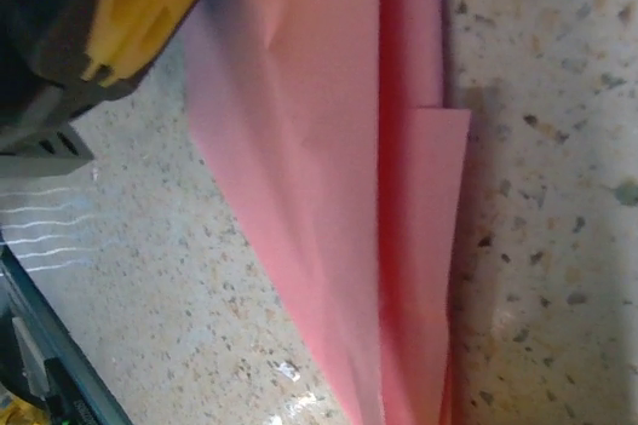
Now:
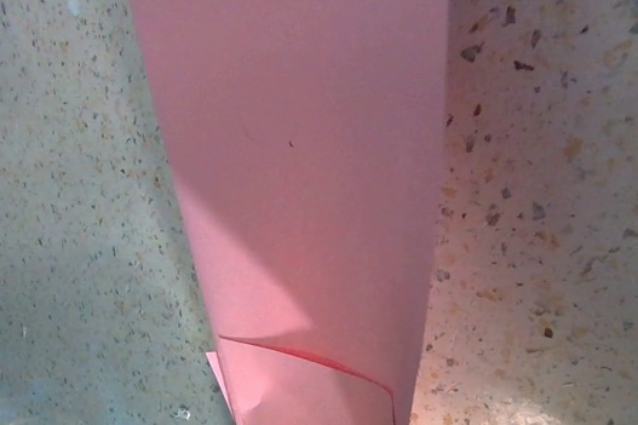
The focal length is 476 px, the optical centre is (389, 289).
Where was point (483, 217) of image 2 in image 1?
moved
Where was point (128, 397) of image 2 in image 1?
[213, 311]
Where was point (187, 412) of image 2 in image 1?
[294, 372]
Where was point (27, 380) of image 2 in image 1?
[95, 233]
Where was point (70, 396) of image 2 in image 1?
[141, 274]
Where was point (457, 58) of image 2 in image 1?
moved
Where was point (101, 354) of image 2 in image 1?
[184, 241]
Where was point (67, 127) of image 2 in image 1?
out of view
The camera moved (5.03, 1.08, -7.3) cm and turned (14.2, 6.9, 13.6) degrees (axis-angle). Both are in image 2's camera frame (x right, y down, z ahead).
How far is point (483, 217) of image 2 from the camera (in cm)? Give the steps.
Same point in image 1: it moved, so can't triangulate
Estimated depth ≈ 10.4 cm
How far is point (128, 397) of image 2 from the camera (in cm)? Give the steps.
Same point in image 1: (213, 311)
Lens distortion: small
With the camera's turn undone = (213, 311) rotated by (-14.2, -6.9, -13.6) degrees = (159, 491)
Disparity in y = 491 - 397 = 94 px
Pixels from centre = 491 - 289 = 202 px
Depth = (focal length · move down - pixels from centre · move ahead) / disparity = (476 · 1.08 - 202 · (-7.3)) / 94 = (514.08 - (-1474.6)) / 94 = 1988.68 / 94 = 21.2 cm
